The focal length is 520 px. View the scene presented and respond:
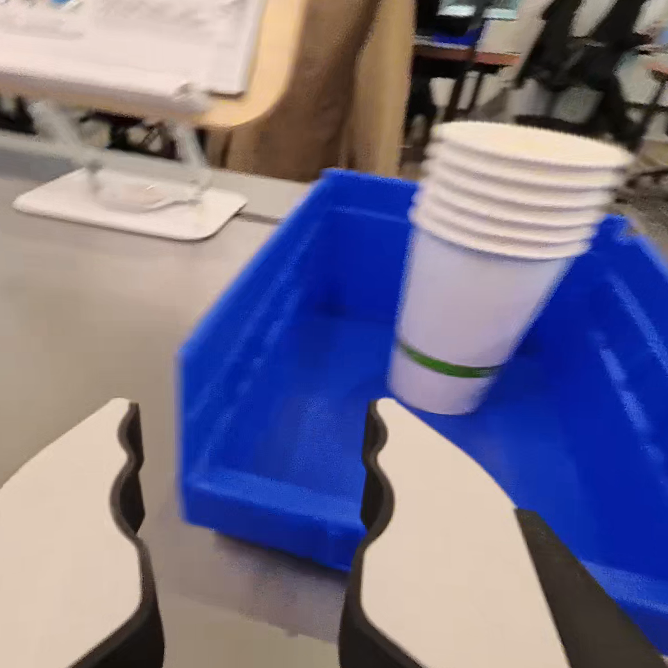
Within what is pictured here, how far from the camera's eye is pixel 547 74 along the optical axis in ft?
19.548

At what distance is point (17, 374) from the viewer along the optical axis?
309mm

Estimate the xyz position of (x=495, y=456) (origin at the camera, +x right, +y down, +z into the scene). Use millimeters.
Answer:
(94, 77, 316)

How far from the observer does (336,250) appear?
0.437 metres

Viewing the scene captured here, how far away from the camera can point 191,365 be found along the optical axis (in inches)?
7.20

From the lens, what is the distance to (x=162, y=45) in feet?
1.554

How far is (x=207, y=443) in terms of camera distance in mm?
210

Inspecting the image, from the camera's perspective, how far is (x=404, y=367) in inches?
13.57

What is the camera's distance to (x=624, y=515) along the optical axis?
26.1 centimetres

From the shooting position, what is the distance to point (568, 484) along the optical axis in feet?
1.003
